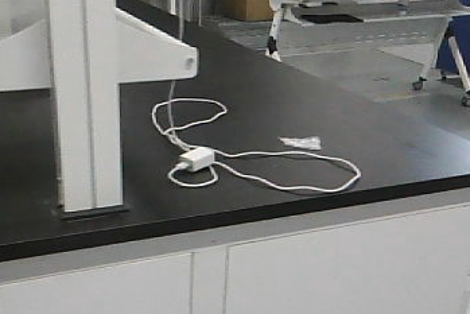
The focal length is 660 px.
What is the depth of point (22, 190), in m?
1.001
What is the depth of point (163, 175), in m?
1.066
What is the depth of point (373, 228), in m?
1.091
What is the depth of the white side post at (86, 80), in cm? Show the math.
Actual size ≈ 8.3 cm
Endpoints: (52, 83), (118, 78)
Size in pixels = √((118 - 52)² + (83 - 78)²) = 66 px
Depth = focal length · actual size / size in pixels = 660 · 8.3 / 66 = 83.0 cm
